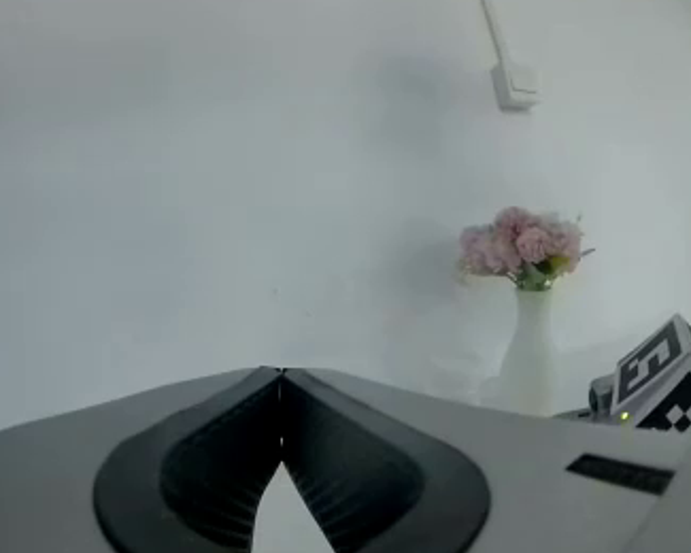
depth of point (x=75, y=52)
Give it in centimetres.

The camera is 39 cm from point (x=75, y=52).

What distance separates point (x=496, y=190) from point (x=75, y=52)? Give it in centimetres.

Estimated: 90 cm.

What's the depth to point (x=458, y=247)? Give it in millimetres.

Roughly 604 mm.

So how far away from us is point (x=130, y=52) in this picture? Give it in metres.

0.42 m, roughly.

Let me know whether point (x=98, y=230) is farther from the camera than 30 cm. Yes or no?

Yes

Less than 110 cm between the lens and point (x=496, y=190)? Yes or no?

Yes

